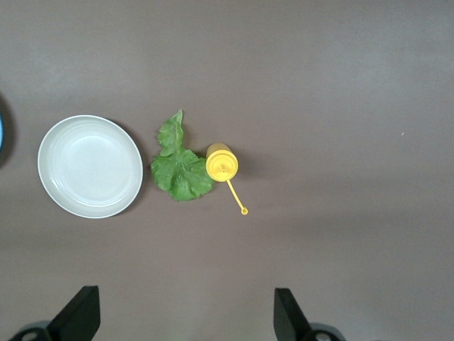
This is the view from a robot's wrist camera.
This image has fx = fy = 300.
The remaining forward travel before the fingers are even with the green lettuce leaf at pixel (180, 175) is 0.414 meters.
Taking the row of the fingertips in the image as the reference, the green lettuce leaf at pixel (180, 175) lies above it.
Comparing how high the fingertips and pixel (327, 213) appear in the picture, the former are lower.
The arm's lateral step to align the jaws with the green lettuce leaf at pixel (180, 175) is 0.040 meters left.
